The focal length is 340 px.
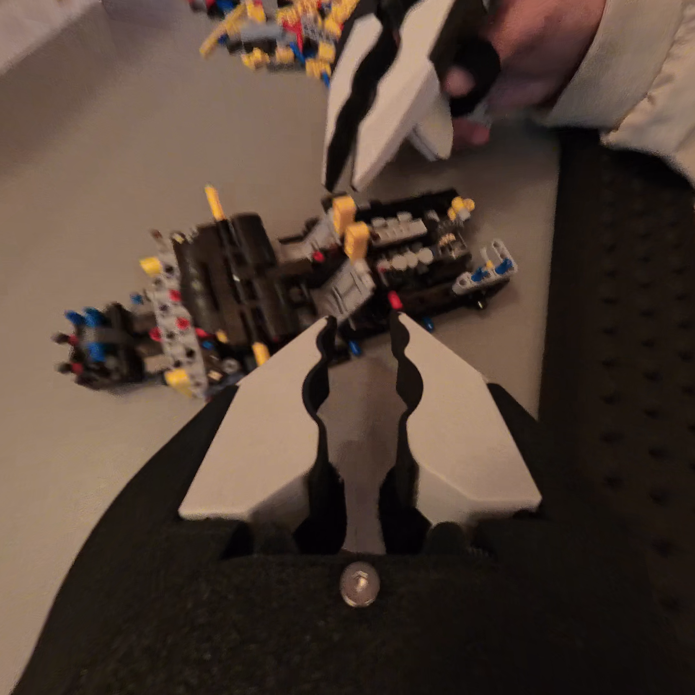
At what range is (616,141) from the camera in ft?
0.765

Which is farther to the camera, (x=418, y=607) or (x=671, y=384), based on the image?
(x=671, y=384)

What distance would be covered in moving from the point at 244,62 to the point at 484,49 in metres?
0.223

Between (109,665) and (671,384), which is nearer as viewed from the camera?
(109,665)

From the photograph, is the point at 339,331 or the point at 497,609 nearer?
the point at 497,609

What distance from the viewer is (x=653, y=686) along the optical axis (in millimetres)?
40

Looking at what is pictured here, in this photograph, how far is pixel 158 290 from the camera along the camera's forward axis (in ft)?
0.572

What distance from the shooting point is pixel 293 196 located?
244mm

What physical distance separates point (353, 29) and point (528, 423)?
0.792 feet

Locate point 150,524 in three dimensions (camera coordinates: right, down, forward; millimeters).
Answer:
(-35, 32, 63)

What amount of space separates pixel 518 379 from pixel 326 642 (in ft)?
0.607

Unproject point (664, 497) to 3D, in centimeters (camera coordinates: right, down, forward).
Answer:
(15.2, 7.2, 15.1)

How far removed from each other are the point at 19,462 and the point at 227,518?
0.546 feet

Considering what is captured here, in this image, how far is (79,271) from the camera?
210mm

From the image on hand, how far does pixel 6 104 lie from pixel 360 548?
1.264ft

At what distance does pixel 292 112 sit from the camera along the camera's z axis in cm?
28.0

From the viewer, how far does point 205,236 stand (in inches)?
6.60

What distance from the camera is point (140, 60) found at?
0.967ft

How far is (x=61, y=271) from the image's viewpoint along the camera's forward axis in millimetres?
209

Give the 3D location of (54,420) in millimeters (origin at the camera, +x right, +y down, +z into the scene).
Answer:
(-142, 36, 175)
